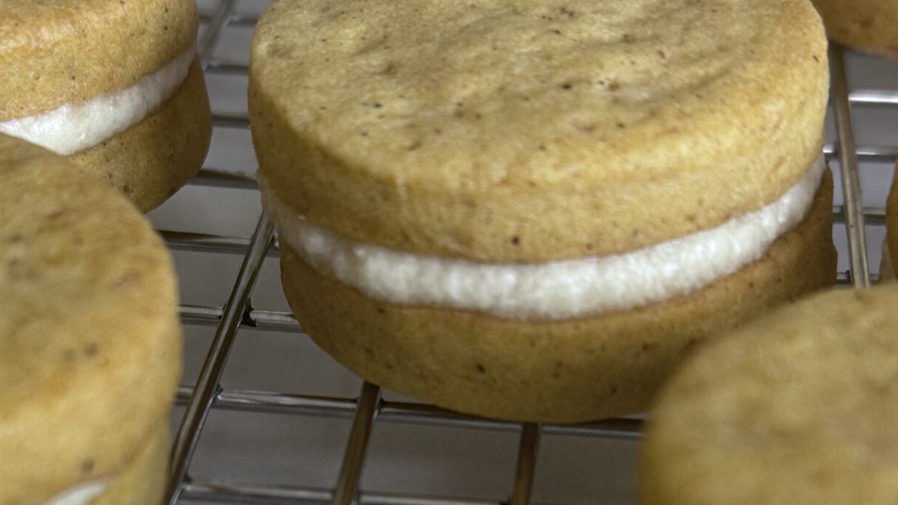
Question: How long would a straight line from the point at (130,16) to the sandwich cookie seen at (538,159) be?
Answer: Approximately 5.4 cm.

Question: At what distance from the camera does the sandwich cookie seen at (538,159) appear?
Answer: Approximately 24.3 cm.

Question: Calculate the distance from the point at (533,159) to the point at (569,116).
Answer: Approximately 0.8 cm.

